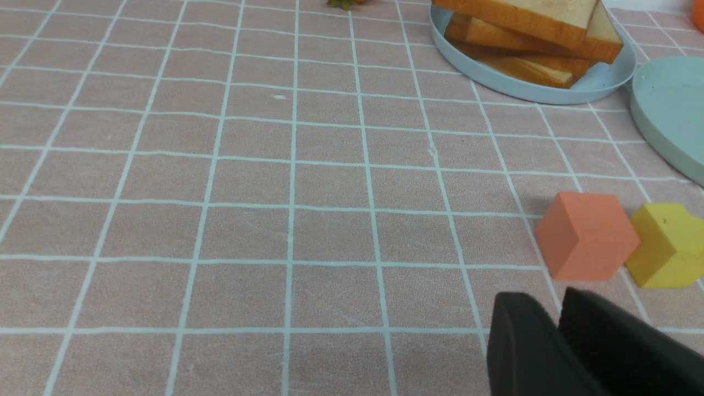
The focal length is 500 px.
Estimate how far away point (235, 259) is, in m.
0.253
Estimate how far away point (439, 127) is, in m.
0.362
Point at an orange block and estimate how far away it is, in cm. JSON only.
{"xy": [585, 236], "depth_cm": 25.9}
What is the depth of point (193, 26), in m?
0.404
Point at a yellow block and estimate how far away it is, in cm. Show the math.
Location: (669, 245)
Edges: (664, 203), (664, 288)
Apparent span = 288 - 203 = 85 px
True span ~ 4.8 cm
Distance = focal length * true span / apparent span = 500 * 4.8 / 85 = 28.2 cm
